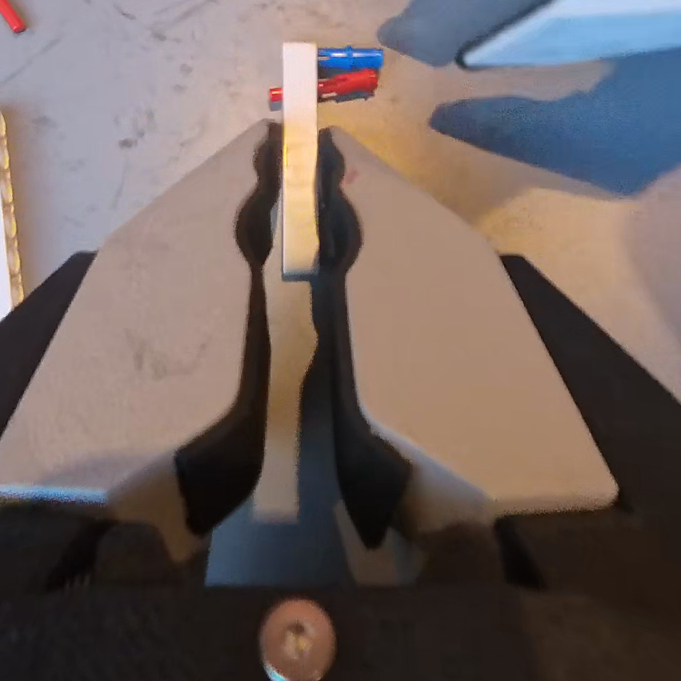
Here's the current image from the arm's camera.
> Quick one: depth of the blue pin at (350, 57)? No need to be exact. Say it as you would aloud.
Six inches
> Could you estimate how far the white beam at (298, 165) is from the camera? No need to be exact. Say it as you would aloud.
Five inches
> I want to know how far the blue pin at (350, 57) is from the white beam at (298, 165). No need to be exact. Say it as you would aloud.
One inch
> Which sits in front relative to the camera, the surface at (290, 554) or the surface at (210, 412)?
The surface at (210, 412)
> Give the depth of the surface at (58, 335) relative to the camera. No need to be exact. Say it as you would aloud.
Three inches
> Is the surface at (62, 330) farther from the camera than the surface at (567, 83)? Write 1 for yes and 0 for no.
0
